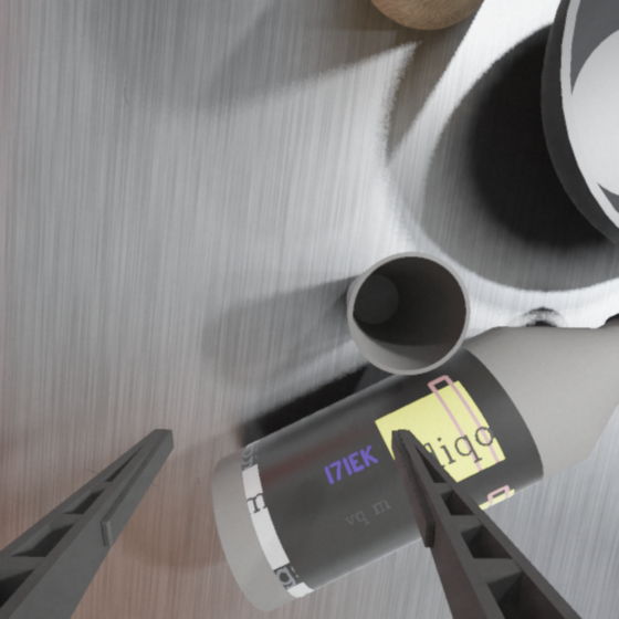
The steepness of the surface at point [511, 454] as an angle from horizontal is 0 deg.
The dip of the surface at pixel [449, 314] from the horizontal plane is 82 deg.
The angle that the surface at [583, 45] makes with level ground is 37 deg.
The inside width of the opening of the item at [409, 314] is 0.044 m.
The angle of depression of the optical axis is 83 deg.
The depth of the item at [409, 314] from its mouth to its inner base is 0.063 m.
